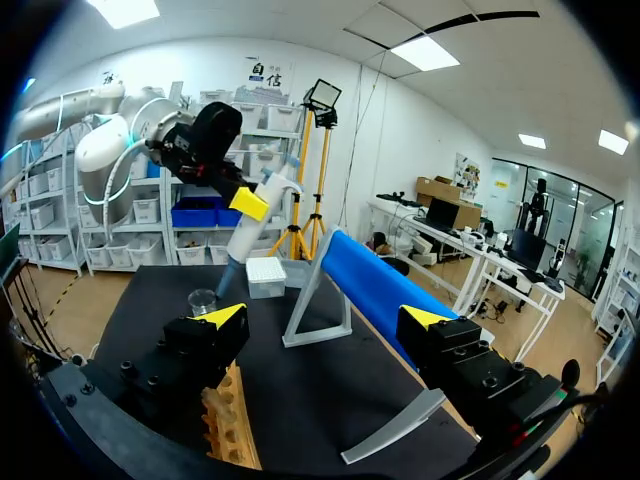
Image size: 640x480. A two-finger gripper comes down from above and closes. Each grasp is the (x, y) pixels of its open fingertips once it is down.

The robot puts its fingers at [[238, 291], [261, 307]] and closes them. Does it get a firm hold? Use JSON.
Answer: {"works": false, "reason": "misses"}

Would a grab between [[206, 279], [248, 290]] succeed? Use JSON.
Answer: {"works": false, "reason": "slips"}

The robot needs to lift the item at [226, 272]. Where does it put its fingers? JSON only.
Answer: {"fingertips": [[221, 273], [239, 285]]}

